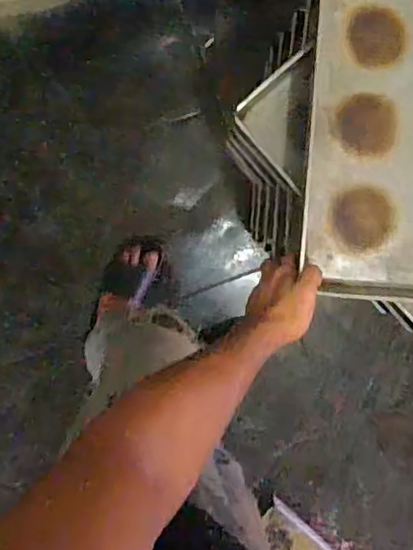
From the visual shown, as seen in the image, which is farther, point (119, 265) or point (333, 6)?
point (119, 265)

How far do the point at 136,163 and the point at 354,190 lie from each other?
843 millimetres

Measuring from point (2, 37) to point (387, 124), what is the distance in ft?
3.159

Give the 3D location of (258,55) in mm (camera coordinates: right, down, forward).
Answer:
(135, -563, 1433)

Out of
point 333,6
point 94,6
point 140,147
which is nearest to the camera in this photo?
point 333,6

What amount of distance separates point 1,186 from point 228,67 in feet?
2.080

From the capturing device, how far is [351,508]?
1.489 m

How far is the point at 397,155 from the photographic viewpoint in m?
0.722

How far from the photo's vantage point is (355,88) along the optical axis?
2.308 feet

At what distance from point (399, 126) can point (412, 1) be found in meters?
0.165

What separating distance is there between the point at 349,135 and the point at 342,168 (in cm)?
4.3

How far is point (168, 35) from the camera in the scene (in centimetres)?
139.4

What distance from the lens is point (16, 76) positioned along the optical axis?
4.459ft

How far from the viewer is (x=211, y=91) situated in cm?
148.0

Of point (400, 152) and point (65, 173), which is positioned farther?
point (65, 173)

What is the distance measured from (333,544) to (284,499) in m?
0.143

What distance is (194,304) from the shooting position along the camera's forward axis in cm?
137.3

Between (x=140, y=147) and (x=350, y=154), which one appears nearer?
(x=350, y=154)

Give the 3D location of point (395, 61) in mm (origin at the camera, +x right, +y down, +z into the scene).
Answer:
(242, -272, 703)

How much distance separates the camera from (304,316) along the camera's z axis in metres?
0.643

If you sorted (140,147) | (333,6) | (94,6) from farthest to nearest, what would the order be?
(140,147)
(94,6)
(333,6)

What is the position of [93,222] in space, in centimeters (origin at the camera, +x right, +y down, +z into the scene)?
(-27.7, -13.7, 148.2)

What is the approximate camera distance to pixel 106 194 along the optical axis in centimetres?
148.6
